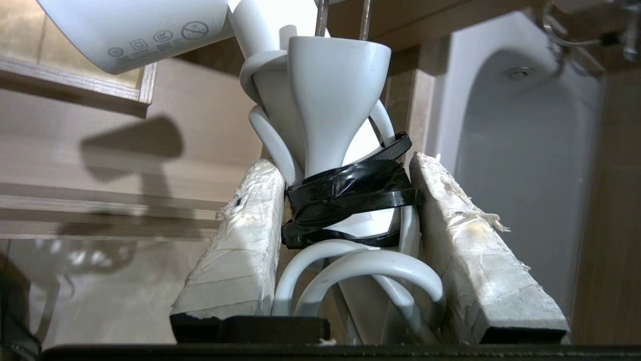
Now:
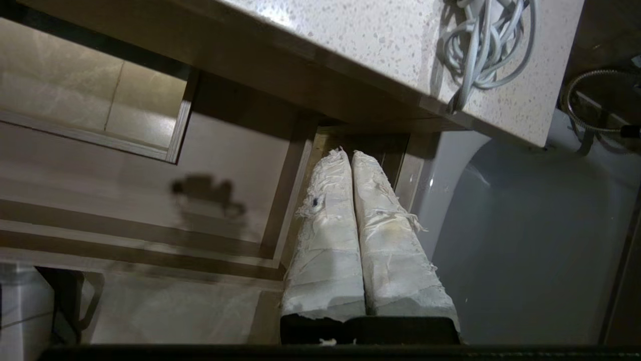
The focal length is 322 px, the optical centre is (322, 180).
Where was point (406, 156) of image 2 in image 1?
[418, 73]
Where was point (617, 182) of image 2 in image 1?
[584, 104]
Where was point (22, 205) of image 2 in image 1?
out of view
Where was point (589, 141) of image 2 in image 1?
[562, 62]
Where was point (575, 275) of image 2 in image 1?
[555, 201]
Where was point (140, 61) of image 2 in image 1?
out of view
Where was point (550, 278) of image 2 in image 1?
[534, 208]
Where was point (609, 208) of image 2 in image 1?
[579, 131]
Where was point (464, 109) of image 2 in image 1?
out of view
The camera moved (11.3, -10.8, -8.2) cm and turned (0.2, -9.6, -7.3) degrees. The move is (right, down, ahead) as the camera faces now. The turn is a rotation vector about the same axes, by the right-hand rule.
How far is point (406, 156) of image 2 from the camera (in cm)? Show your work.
Same point in image 1: (418, 73)
Lens distortion: small
Without the rotation = (418, 73) rotated by (-0.2, 9.6, 7.3) degrees = (494, 84)
Shift in x = 494 - 406 = 88 px
Pixels from centre = 494 - 322 = 172 px
Depth = (focal length * move right - pixels from centre * move ahead) / shift = (322 * 11.3 - 172 * (-8.2)) / 88 = (3638.6 - (-1410.4)) / 88 = 5049 / 88 = 57.4 cm
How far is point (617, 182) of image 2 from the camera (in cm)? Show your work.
Same point in image 1: (584, 104)
Lens distortion: small
Without the rotation = (584, 104) rotated by (-0.2, 9.6, 7.3) degrees = (698, 135)
Shift in x = 698 - 617 = 81 px
Pixels from centre = 698 - 322 = 376 px
Depth = (focal length * move right - pixels from centre * move ahead) / shift = (322 * 11.3 - 376 * (-8.2)) / 81 = (3638.6 - (-3083.2)) / 81 = 6721.8 / 81 = 83.0 cm
